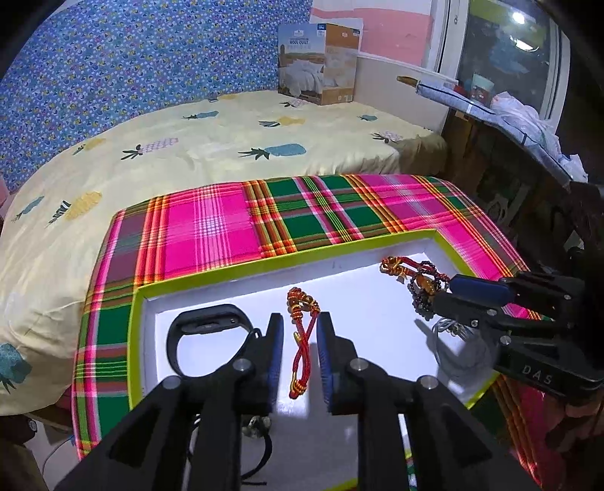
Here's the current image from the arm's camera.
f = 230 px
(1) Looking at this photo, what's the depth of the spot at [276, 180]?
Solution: roughly 29.8 cm
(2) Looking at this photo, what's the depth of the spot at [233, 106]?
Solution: roughly 93.2 cm
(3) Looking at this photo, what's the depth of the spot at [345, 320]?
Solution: roughly 17.2 cm
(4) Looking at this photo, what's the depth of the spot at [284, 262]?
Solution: roughly 17.2 cm
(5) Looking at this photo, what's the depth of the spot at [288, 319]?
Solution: roughly 16.8 cm
